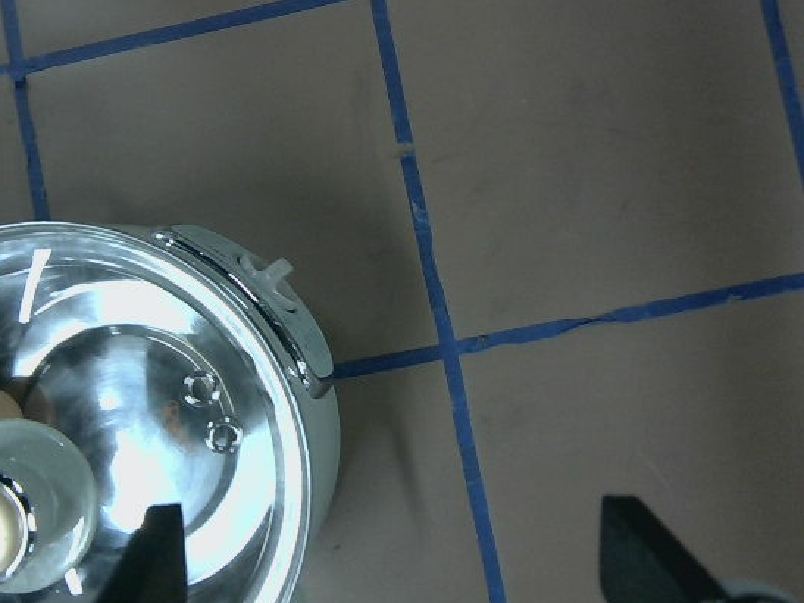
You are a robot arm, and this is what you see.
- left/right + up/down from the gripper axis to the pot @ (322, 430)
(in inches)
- left 0.8 inches; down 1.6 inches
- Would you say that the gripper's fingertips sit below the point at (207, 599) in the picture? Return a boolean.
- false
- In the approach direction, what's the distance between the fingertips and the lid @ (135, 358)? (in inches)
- around 9.3 inches
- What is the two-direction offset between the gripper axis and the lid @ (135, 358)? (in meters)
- left 0.130 meters; down 0.021 meters
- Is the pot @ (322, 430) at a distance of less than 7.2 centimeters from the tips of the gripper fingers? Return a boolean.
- false
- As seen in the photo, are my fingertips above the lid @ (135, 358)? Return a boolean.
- false
